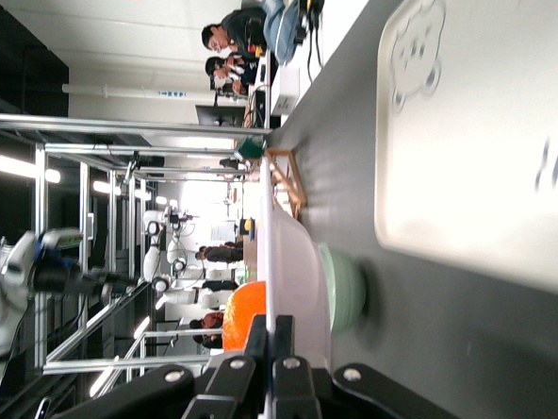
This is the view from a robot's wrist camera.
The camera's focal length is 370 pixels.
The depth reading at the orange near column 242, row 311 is 0.204 m.
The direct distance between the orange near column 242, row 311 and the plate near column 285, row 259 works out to 0.044 m.
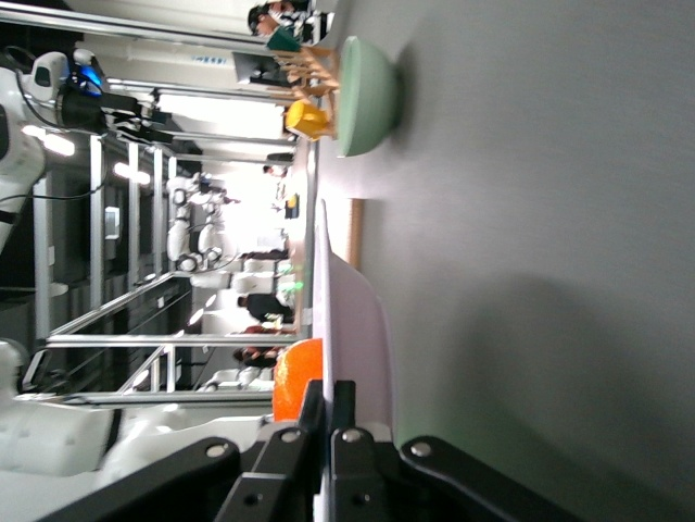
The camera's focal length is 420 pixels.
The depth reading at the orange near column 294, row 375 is 0.207 m.
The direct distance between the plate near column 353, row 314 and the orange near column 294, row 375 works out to 0.046 m.
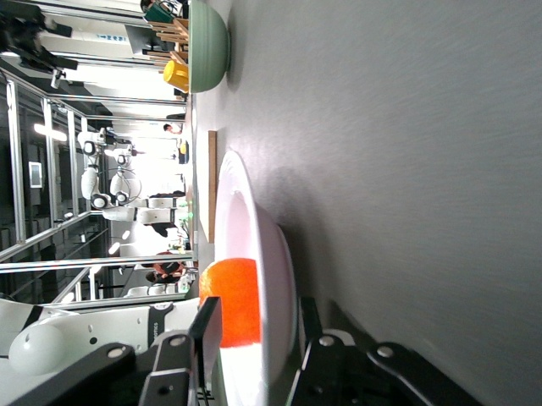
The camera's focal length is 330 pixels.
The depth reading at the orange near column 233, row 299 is 0.195 m.
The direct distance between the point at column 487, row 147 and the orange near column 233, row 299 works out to 0.155 m.
